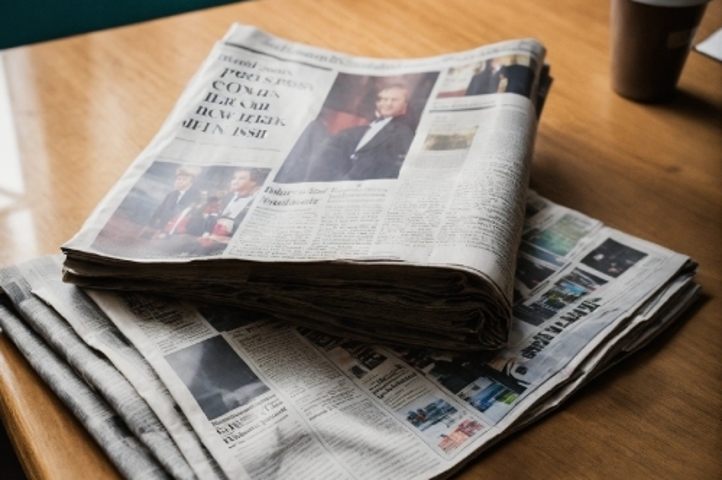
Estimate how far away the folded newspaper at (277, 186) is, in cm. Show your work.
Endpoints: (63, 247), (518, 247)
Physical span ≈ 36.6 cm
Span in the image = 518 - 63 = 455 px
Focal length ≈ 830 px
Depth = focal length * physical span / span in the image = 830 * 36.6 / 455 = 66.8 cm
